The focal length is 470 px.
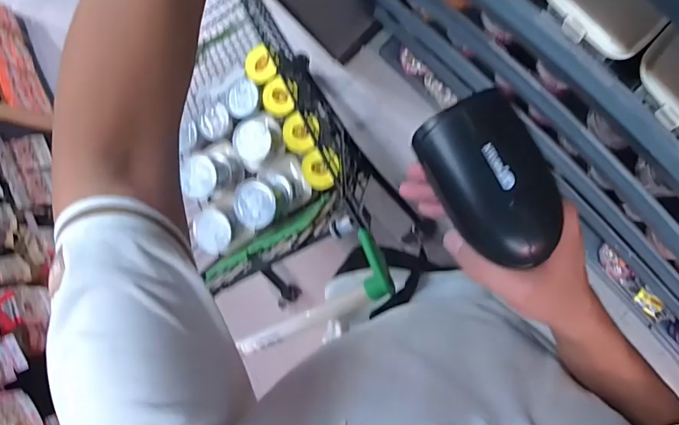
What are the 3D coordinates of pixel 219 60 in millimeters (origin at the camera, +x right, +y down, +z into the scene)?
(-336, -404, 1207)

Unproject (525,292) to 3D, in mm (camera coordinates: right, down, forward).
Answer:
(108, 50, 261)

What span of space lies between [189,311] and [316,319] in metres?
0.433

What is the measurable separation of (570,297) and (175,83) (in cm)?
27.5

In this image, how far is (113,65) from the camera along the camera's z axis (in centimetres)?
20.8

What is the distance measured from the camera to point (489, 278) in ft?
0.868

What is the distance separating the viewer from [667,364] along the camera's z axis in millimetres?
1310

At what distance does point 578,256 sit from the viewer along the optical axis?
0.891 feet

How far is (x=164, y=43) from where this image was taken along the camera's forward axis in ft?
0.734

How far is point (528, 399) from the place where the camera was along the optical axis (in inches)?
10.90

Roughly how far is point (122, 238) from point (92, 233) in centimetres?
1.5

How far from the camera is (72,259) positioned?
0.616ft

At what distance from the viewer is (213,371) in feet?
0.732

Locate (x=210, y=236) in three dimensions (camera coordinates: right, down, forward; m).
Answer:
(-0.263, 0.051, 0.932)

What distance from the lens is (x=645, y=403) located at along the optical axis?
315 millimetres
